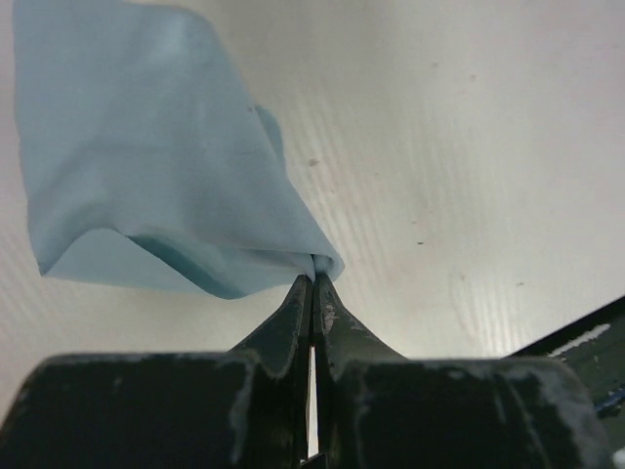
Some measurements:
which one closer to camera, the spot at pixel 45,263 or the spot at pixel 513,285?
The spot at pixel 45,263 is closer.
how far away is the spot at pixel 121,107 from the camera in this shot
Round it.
The depth is 14 centimetres.
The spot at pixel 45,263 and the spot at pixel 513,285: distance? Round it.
Best guess: 23 centimetres.
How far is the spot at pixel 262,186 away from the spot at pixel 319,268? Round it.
About 5 centimetres.
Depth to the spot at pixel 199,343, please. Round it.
17 centimetres from the camera.
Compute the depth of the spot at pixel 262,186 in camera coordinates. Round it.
Its depth is about 16 centimetres.
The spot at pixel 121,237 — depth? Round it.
Maybe 15 centimetres.
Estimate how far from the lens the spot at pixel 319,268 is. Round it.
It's 17 centimetres away.
